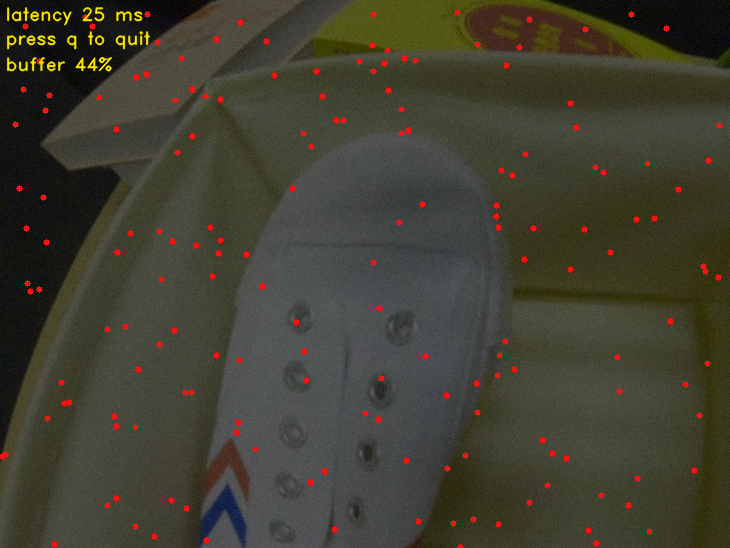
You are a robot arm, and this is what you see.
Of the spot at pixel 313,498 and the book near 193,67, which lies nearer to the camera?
The spot at pixel 313,498
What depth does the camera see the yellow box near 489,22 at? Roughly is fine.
~0.28 m
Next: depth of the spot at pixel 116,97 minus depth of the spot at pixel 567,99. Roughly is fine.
~0.19 m
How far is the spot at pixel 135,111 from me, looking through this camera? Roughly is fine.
~0.26 m
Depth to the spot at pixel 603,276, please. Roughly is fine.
~0.18 m
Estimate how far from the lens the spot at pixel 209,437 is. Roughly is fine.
~0.14 m
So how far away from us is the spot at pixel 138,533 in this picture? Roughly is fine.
~0.10 m
